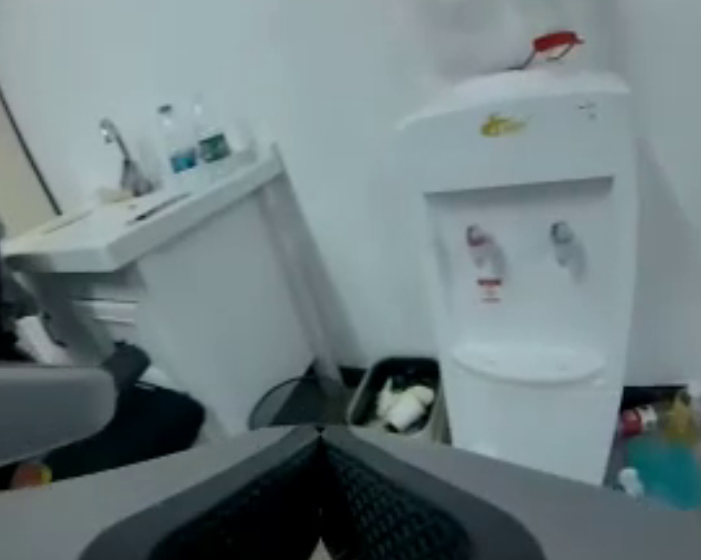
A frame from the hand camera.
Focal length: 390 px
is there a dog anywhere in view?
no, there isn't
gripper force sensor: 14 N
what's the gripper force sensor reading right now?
14 N
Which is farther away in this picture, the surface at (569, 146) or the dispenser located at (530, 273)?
dispenser located at (530, 273)
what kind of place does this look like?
it looks like the corner of an indoor room with plain white walls.
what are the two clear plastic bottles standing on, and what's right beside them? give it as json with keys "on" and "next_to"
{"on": "white counter", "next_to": "metal faucet"}
